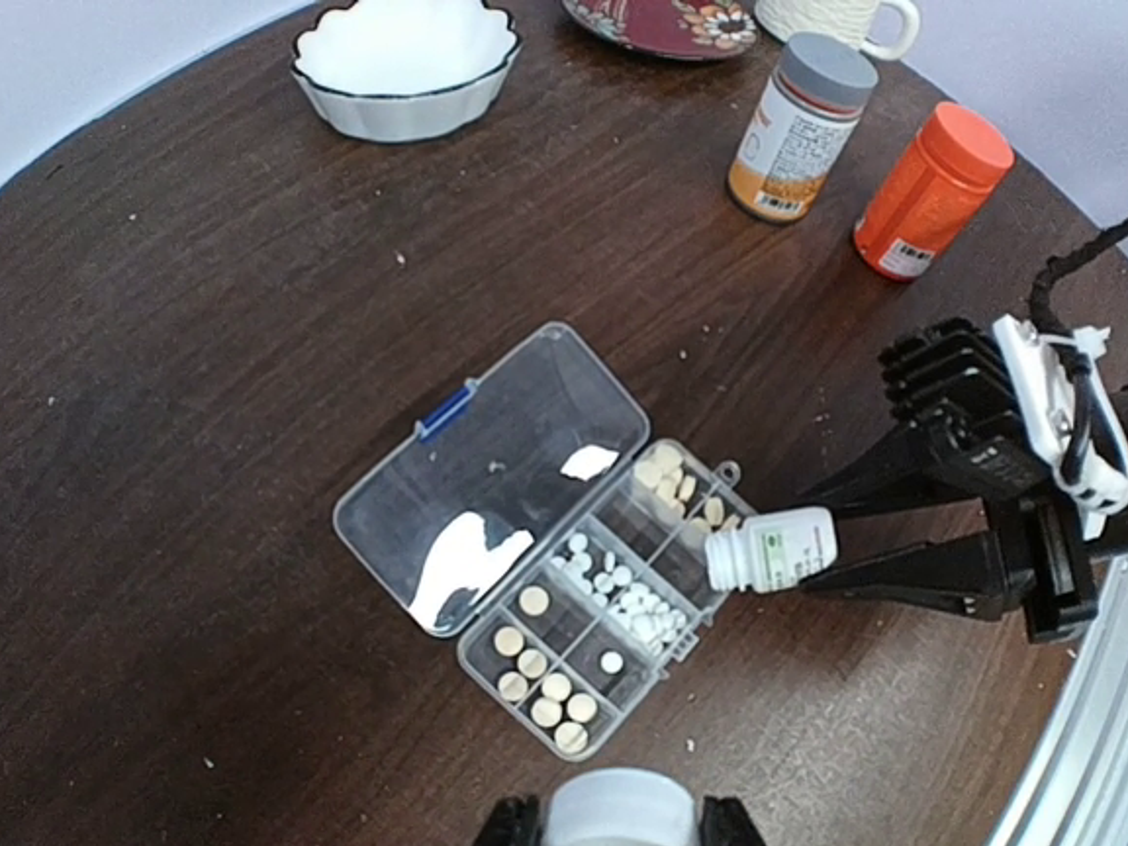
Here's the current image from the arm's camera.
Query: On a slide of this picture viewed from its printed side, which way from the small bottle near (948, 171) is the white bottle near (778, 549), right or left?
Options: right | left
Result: left
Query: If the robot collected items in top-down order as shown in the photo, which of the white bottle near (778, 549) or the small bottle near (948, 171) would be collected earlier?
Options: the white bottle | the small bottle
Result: the small bottle
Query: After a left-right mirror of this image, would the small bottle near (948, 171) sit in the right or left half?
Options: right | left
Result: left
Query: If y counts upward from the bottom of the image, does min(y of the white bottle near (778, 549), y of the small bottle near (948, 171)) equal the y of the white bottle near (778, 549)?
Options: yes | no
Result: yes
